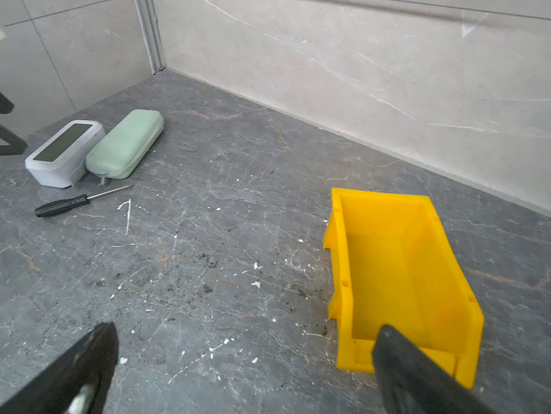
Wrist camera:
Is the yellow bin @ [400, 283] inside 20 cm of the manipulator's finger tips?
No.
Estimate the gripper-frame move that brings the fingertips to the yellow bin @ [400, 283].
20.1 cm to the right, 17.2 cm down, 18.5 cm forward.
